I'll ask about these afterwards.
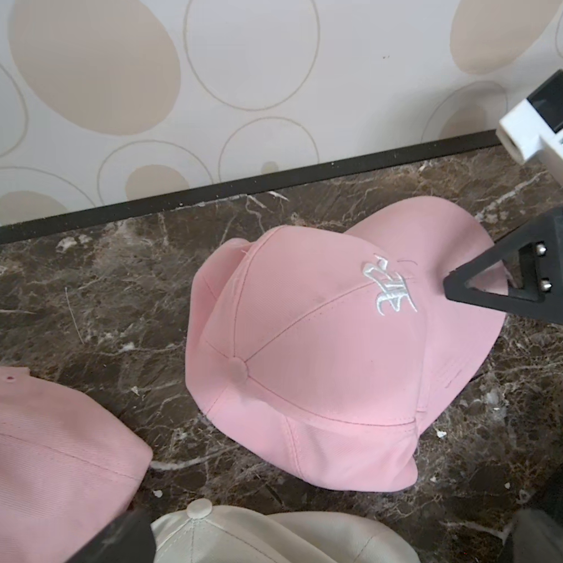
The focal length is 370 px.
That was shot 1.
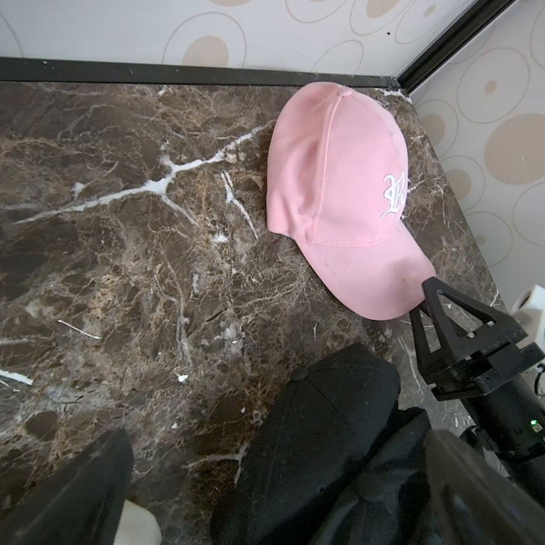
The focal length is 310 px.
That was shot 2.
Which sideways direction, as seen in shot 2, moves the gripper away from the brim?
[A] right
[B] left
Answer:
B
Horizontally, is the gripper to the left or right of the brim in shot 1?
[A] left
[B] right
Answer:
A
